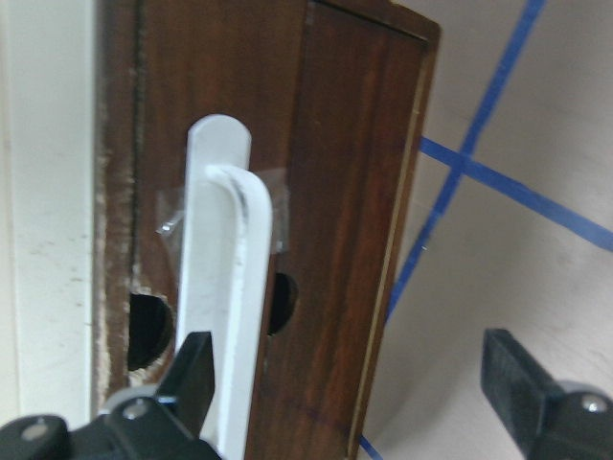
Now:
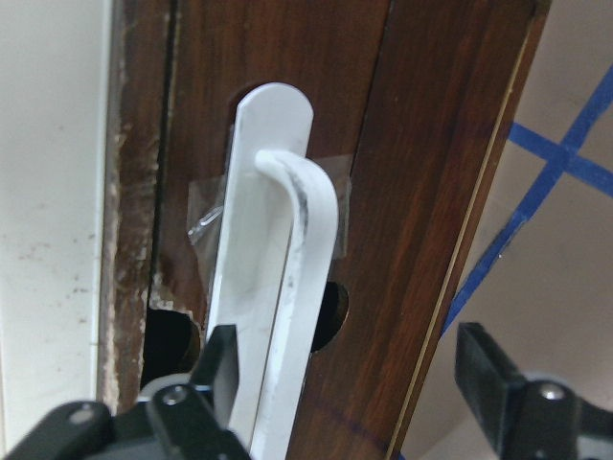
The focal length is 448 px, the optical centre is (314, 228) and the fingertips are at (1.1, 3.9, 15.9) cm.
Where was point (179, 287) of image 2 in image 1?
[154, 276]
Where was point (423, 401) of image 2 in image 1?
[376, 383]
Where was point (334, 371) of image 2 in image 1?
[291, 354]
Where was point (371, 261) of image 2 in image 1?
[313, 255]
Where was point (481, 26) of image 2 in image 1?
[382, 63]
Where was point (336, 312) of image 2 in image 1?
[288, 301]
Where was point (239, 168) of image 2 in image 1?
[196, 179]
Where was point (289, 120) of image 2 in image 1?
[231, 142]
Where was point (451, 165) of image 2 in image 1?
[373, 174]
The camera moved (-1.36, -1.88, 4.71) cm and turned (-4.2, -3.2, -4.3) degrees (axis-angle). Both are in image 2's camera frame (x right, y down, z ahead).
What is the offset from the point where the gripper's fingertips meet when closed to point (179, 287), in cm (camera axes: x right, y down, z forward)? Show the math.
Match in image 1: (154, 276)
Lens distortion: small
Without the rotation = (154, 276) rotated by (4.2, 3.2, 4.3) degrees = (180, 232)
Shift in y = 232 - 287 = -55 px
Pixels from centre = 232 - 228 = 4 px
Depth = (focal length * move down - pixels from centre * move ahead) / shift = (448 * (-1.88) - 4 * 4.71) / (-55) = (-842.24 - 18.84) / (-55) = -861.08 / (-55) = 15.7 cm
Right of the camera = (x - centre x) * depth / focal length = (179 - 314) * 15.7 / 448 = -4.7 cm
Down from the camera = (y - centre y) * depth / focal length = (287 - 228) * 15.7 / 448 = 2.1 cm
Offset = (right, down, depth) - fingertips = (-4.7, 2.1, 15.7) - (1.1, 3.9, 15.9) = (-5.8, -1.8, -0.2) cm
Between the fingers? no
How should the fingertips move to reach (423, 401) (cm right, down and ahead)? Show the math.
Match in image 1: (376, 383)
Lens distortion: small
Without the rotation = (376, 383) rotated by (4.2, 3.2, 4.3) degrees = (390, 353)
Shift in y = 353 - 401 = -48 px
Pixels from centre = 353 - 228 = 125 px
Depth = (focal length * move down - pixels from centre * move ahead) / shift = (448 * (-1.88) - 125 * 4.71) / (-48) = (-842.24 - 588.75) / (-48) = -1430.99 / (-48) = 29.8 cm
Right of the camera = (x - centre x) * depth / focal length = (423 - 314) * 29.8 / 448 = 7.3 cm
Down from the camera = (y - centre y) * depth / focal length = (401 - 228) * 29.8 / 448 = 11.5 cm
Offset = (right, down, depth) - fingertips = (7.3, 11.5, 29.8) - (1.1, 3.9, 15.9) = (6.2, 7.6, 13.9) cm
Between the fingers? no
